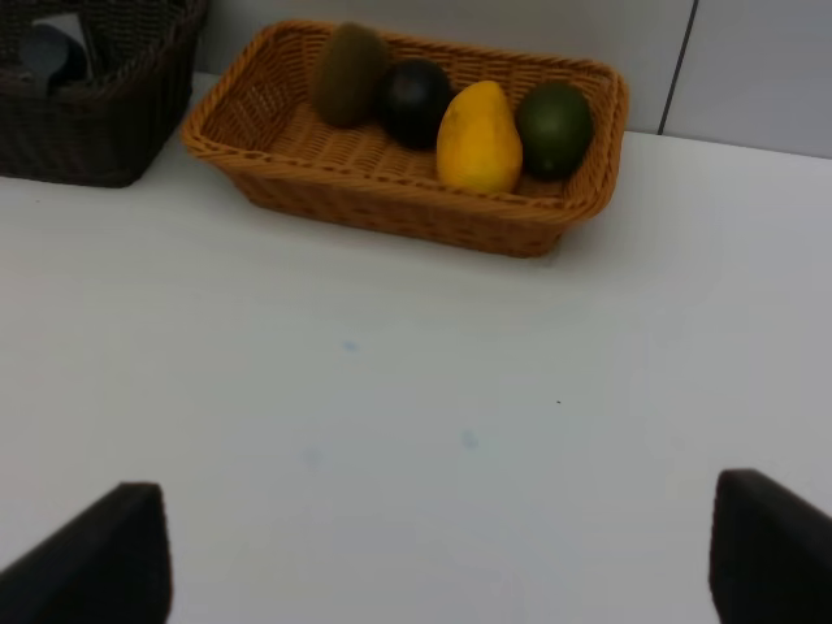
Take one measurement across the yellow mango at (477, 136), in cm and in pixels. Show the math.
Physical span ≈ 5.8 cm
Endpoints: (438, 136), (518, 136)
Span in the image = 518 − 438 = 80 px
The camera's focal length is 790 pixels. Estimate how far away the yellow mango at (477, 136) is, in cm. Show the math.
Distance = focal length × physical span / span in the image = 790 × 5.8 / 80 = 57.3 cm
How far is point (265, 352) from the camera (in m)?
0.508
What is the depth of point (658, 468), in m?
0.456
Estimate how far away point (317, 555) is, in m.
0.415
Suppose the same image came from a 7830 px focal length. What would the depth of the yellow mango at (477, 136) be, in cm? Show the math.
Distance = focal length × physical span / span in the image = 7830 × 5.8 / 80 = 567.7 cm
